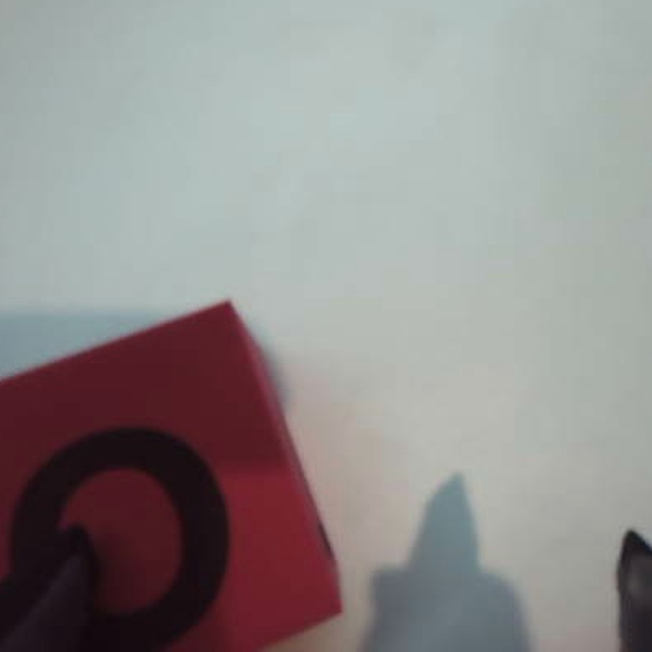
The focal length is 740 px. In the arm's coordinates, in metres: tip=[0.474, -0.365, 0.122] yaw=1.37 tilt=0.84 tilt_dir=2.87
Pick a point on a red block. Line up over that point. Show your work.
Red block: at (148, 437)
Going straight down, the gripper lands at: (353, 543)
Error right in the image ≈ -0.030 m
Error up in the image ≈ 0.015 m
Image right, in the arm's axes = (cos(yaw), sin(yaw)) = (cos(1.37), sin(1.37)) = (0.199, 0.980)
Image up, in the arm's axes = (-sin(yaw), cos(yaw)) = (-0.980, 0.199)
Move = error right · image right + error up · image up = -0.030 · (0.199, 0.980) + 0.015 · (-0.980, 0.199) = (-0.021, -0.026) m
Goal = tip + move = (0.474, -0.365) + (-0.021, -0.026) = (0.453, -0.391) m
Length of the move = √((-0.021)² + (-0.026)²) = 0.033 m
Lined up before the move (within 0.02 m)? 0.033 ≥ 0.02, so no
